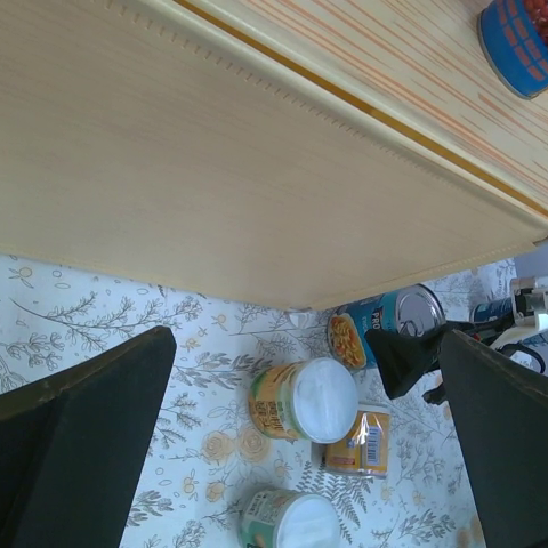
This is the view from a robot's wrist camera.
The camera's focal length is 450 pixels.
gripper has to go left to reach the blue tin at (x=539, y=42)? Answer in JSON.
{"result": false}
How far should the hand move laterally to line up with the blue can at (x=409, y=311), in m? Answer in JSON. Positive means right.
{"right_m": 0.107}
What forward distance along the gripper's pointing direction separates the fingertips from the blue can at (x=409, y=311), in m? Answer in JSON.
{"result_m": 0.196}
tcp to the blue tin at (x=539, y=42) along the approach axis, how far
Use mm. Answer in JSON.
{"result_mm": 175}
